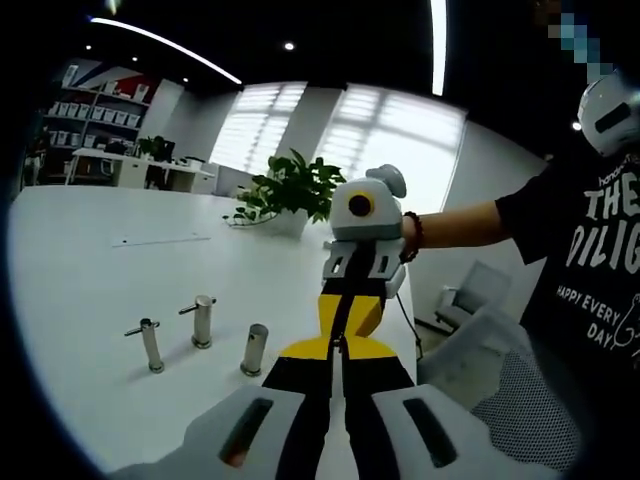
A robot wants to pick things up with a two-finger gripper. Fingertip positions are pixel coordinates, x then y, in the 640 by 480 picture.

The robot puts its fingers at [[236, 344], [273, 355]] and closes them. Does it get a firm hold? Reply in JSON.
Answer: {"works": true}

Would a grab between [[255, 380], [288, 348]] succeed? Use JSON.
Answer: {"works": false, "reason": "slips"}

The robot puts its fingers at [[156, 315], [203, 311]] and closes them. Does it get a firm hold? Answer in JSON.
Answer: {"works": false, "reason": "slips"}

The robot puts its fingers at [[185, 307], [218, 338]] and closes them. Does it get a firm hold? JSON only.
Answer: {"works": true}

